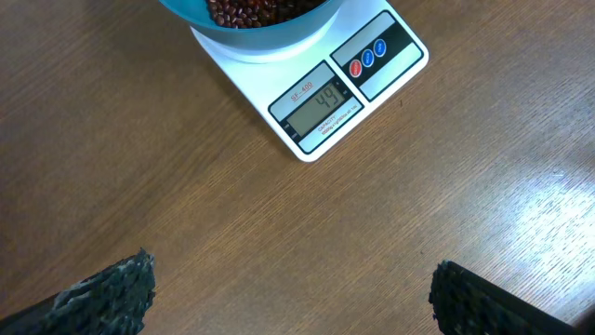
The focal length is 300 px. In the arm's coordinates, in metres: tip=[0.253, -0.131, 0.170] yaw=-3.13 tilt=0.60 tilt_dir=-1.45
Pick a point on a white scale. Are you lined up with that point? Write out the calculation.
White scale: at (314, 84)
Spot straight below the gripper: (311, 232)
Offset right in the picture ≈ 0.004 m
Offset up in the picture ≈ 0.131 m
Picture right, in the arm's axes = (cos(yaw), sin(yaw)) = (cos(-3.13), sin(-3.13)) = (-1.000, -0.012)
Picture up, in the arm's axes = (-sin(yaw), cos(yaw)) = (0.012, -1.000)
Move = offset right * picture right + offset up * picture up = 0.004 * (-1.000, -0.012) + 0.131 * (0.012, -1.000) = (-0.002, -0.131) m
Goal = tip + move = (0.253, -0.131) + (-0.002, -0.131) = (0.251, -0.262) m
Length of the move = sqrt((-0.002)^2 + (-0.131)^2) = 0.131 m
Lined up (within 0.02 m)? 0.131 >= 0.02, so no
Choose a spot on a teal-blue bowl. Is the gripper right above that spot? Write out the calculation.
Teal-blue bowl: at (271, 37)
Spot straight below the gripper: (311, 232)
Offset right in the picture ≈ -0.025 m
Offset up in the picture ≈ 0.138 m
Picture right, in the arm's axes = (cos(yaw), sin(yaw)) = (cos(-3.13), sin(-3.13)) = (-1.000, -0.012)
Picture up, in the arm's axes = (-sin(yaw), cos(yaw)) = (0.012, -1.000)
Move = offset right * picture right + offset up * picture up = -0.025 * (-1.000, -0.012) + 0.138 * (0.012, -1.000) = (0.027, -0.138) m
Goal = tip + move = (0.253, -0.131) + (0.027, -0.138) = (0.280, -0.269) m
Length of the move = sqrt(0.027^2 + (-0.138)^2) = 0.141 m
Lined up (within 0.02 m)? 0.141 >= 0.02, so no
